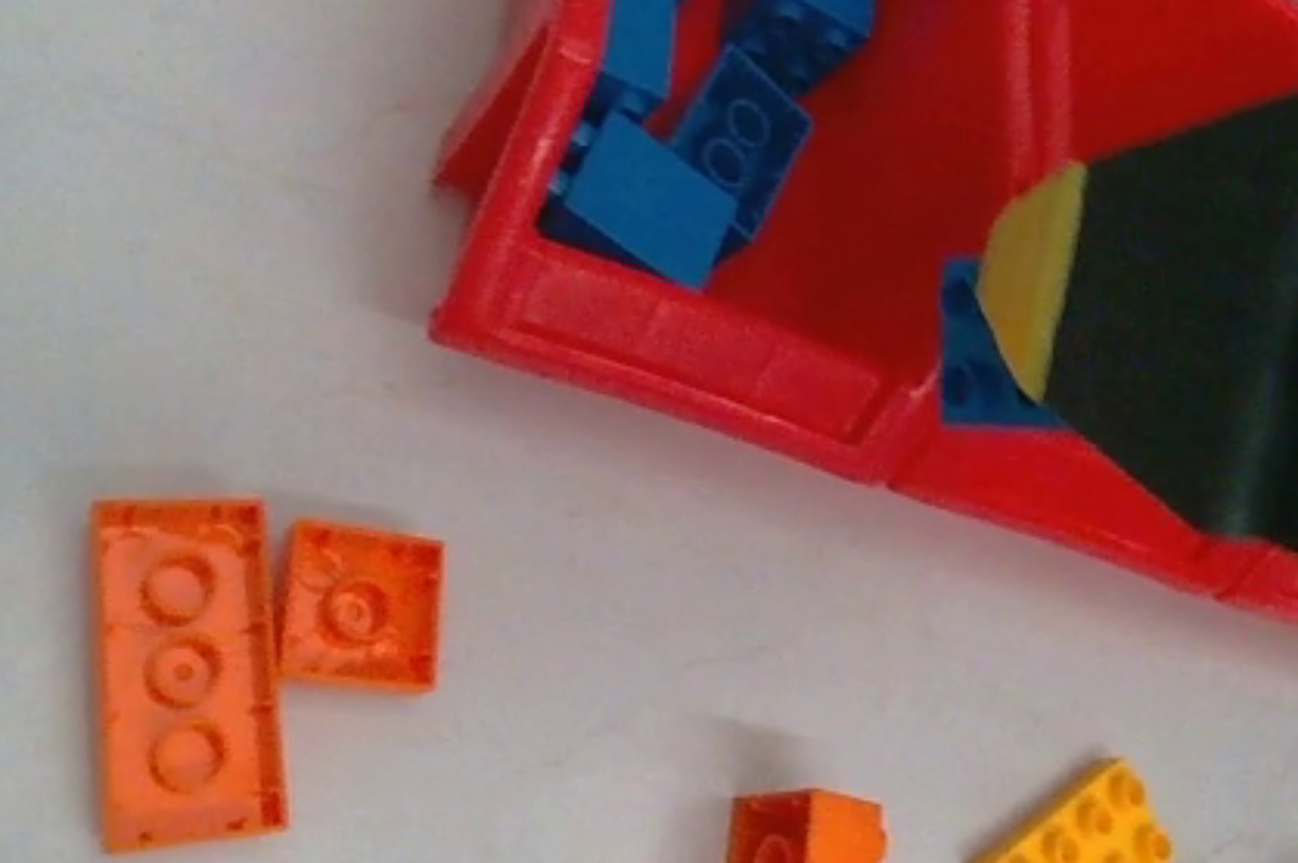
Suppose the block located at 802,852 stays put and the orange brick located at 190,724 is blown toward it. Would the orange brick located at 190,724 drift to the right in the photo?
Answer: yes
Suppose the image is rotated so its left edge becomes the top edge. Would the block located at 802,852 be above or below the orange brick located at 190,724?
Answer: below
